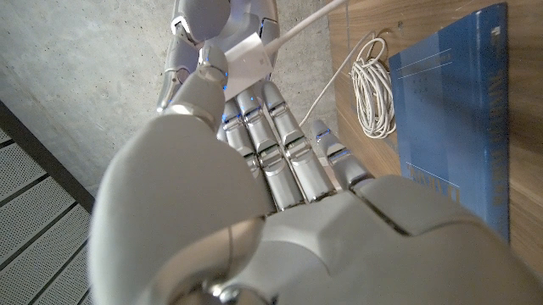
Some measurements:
Can you tell how far the white connector located at (247, 60) is from the camera?
[A] 8.8 in
[B] 16.6 in
[C] 4.7 in
Answer: C
Report the depth value at the spot at (482, 25).
[A] 6.8 in
[B] 12.9 in
[C] 3.6 in
[D] 24.6 in
Answer: A
How far apart are the white connector located at (247, 60) and the spot at (444, 23) in real space, point to point?
[A] 6.2 in
[B] 3.7 in
[C] 10.7 in
[D] 18.2 in
Answer: C
Out of the spot at (273, 106) and the spot at (115, 72), which one is the farther away?
[A] the spot at (273, 106)
[B] the spot at (115, 72)
Answer: B
Where along the depth axis is the spot at (444, 23), counting from the camera?
[A] 18.0 in
[B] 9.1 in
[C] 35.6 in
Answer: B
